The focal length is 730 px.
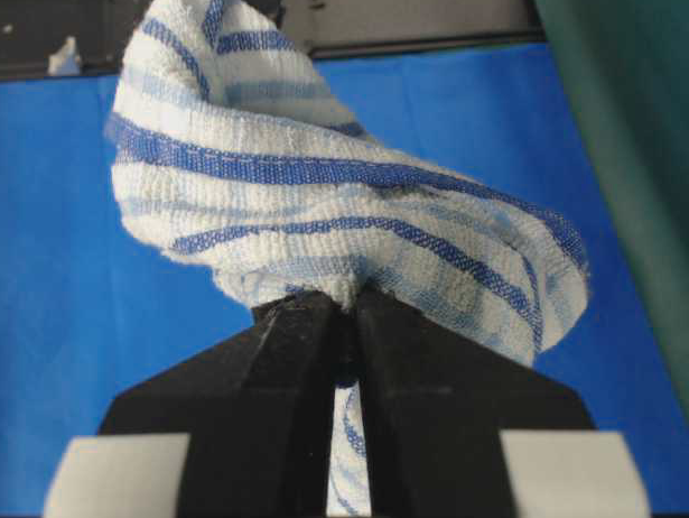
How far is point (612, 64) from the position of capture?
2.147 ft

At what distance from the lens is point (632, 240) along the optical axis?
624mm

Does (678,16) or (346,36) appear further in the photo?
(346,36)

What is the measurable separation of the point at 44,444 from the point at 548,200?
45.5cm

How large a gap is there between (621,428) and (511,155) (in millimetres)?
256

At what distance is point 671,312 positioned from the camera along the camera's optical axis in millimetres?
587

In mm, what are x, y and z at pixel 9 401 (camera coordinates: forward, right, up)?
(521, -241, -103)

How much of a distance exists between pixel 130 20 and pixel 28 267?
0.267 meters

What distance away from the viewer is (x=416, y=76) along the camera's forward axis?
0.694 meters

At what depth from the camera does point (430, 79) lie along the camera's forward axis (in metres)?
0.695

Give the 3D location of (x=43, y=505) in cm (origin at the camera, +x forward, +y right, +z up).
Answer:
(49.3, -20.5, -16.7)

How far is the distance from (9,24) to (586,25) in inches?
21.21

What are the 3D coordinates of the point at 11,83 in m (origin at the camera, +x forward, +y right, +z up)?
(0.649, -0.296, 0.156)

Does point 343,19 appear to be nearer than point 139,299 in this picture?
No

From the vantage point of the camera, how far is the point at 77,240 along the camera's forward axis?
58.5 centimetres

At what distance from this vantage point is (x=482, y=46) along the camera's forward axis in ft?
2.359

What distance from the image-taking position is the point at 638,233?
0.621m

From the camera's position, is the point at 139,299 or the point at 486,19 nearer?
the point at 139,299

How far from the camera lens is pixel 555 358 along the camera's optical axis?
0.579 metres

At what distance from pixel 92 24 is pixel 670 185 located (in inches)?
21.26

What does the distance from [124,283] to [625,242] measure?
0.420 m
